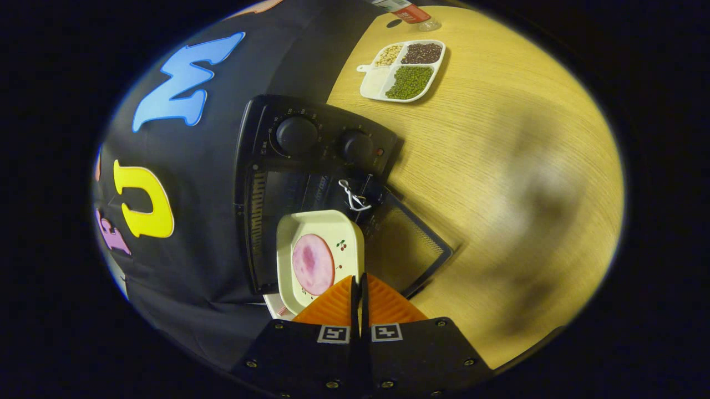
<question>Say whether point [322, 141] is located less than 0.1 meters from the camera that shot this. Return a boolean.</question>
<answer>false</answer>
<question>Identify whichever of point [310, 229] and point [455, 173] lies farther from the camera.</question>
<answer>point [310, 229]</answer>
<question>What's the depth to point [278, 119]? (Unit: meters) Digits only.</question>
<answer>0.122</answer>
<question>What's the camera depth reading for point [255, 128]? (Unit: meters) Digits only.</question>
<answer>0.118</answer>
<question>Roughly how far is point [384, 214] from point [255, 128] in the actual scene? (Unit: meters) Digits only.</question>
<answer>0.162</answer>
<question>Camera-to-point [384, 214] range? (Unit: meters) Digits only.</question>
<answer>0.197</answer>
<question>Would point [443, 277] be more than 0.43 meters from the camera in this shot? Return a boolean.</question>
<answer>false</answer>
<question>Judging from the image, how far is point [310, 229] from point [322, 141]? (Unit: meters) Digits only.</question>
<answer>0.109</answer>
